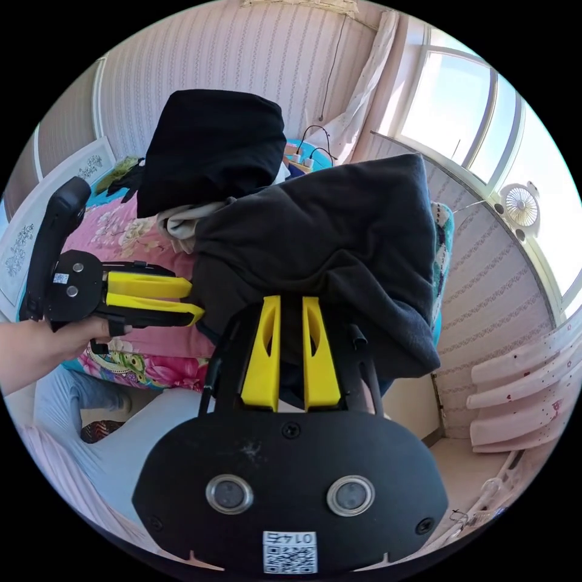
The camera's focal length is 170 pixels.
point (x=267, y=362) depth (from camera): 0.072m
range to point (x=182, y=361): 0.356m
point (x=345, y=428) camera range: 0.043m
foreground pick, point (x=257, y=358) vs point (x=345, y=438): point (x=345, y=438)
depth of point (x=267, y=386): 0.063m
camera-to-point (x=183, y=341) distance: 0.356m
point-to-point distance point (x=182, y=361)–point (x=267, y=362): 0.410m
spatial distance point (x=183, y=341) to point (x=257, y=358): 0.383m
